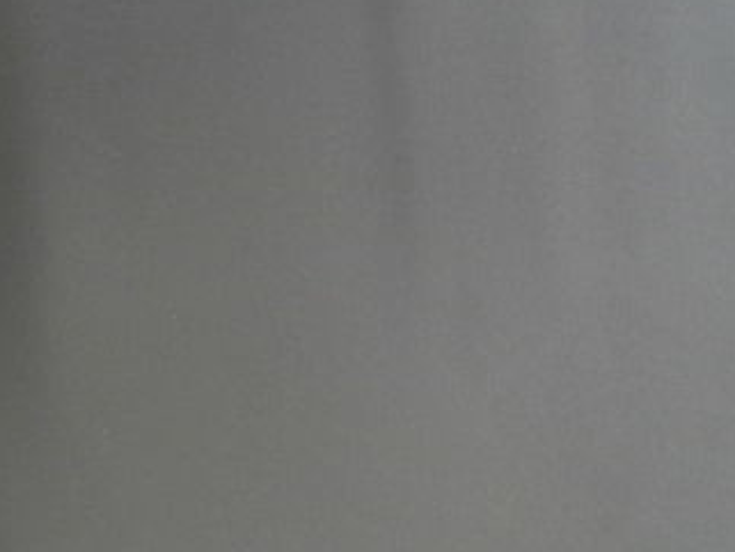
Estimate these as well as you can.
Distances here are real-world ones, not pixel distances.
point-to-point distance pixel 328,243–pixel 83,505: 110 mm
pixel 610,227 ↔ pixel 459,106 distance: 63 mm
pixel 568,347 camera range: 344 mm
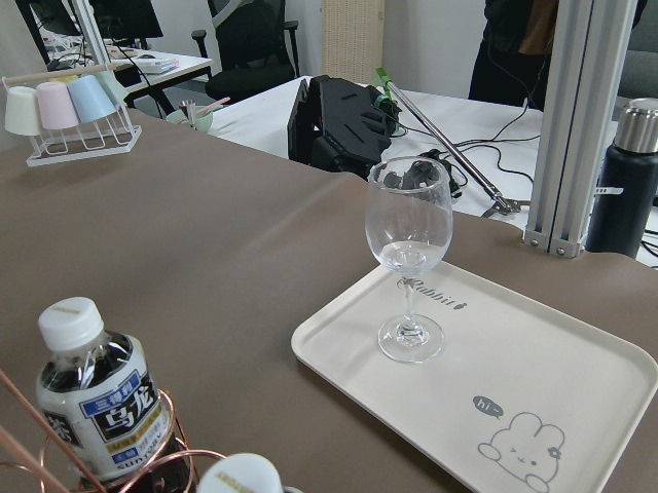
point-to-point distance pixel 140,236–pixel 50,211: 235 mm
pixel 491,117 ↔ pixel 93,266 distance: 1013 mm
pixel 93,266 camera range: 688 mm
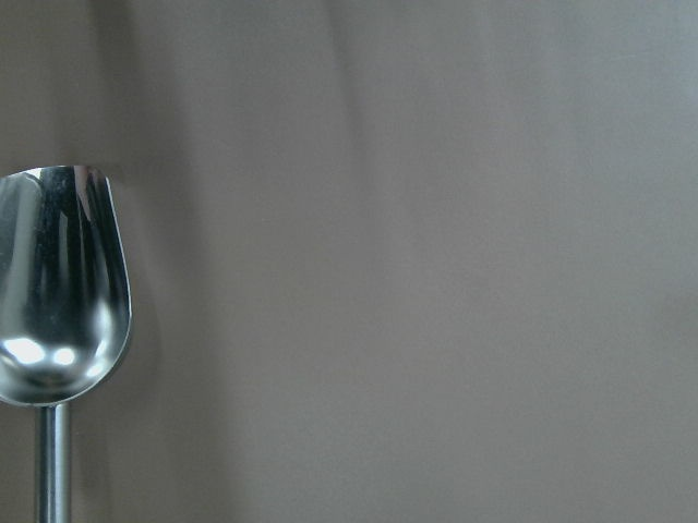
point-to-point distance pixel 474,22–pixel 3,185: 324 mm
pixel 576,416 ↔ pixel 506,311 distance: 92 mm
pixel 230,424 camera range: 343 mm
